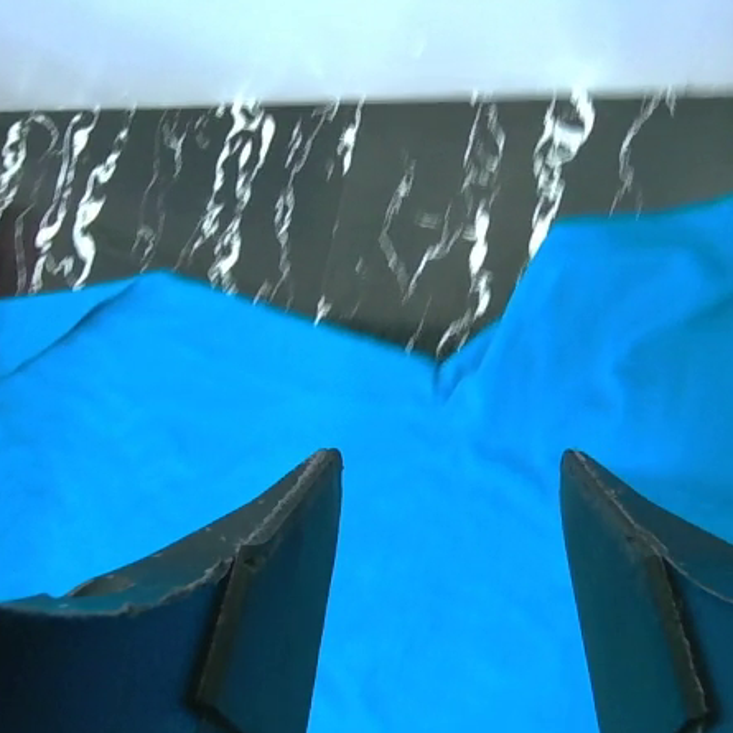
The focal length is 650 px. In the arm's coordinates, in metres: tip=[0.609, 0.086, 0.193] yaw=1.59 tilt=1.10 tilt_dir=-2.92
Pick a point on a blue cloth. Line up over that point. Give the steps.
Blue cloth: pixel (114, 414)
Spot straight below the gripper: (585, 484)
Gap right in the image ≈ -0.314 m
Gap up in the image ≈ 0.051 m
Image right, in the arm's axes = (cos(yaw), sin(yaw)) = (cos(1.59), sin(1.59)) = (-0.019, 1.000)
Image up, in the arm's axes = (-sin(yaw), cos(yaw)) = (-1.000, -0.019)
Move = gap right · image right + gap up · image up = -0.314 · (-0.019, 1.000) + 0.051 · (-1.000, -0.019) = (-0.045, -0.315) m
Goal = tip + move = (0.609, 0.086) + (-0.045, -0.315) = (0.564, -0.229) m
Length of the move = √((-0.045)² + (-0.315)²) = 0.318 m
Lined up to begin with (within 0.02 m)? 0.318 ≥ 0.02, so no
